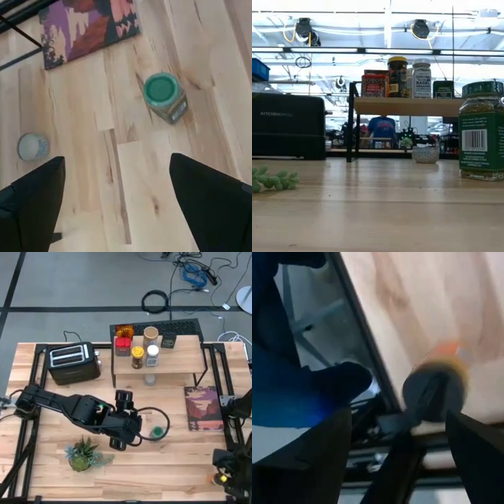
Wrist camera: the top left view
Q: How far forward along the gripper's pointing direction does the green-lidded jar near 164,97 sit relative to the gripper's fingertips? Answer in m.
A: Approximately 0.174 meters.
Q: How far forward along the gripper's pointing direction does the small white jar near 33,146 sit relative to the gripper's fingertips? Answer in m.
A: Approximately 0.307 meters.
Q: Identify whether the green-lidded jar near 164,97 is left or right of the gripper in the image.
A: Looks like right.
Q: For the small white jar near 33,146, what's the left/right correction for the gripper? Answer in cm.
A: 13.7 centimeters to the left, approximately.
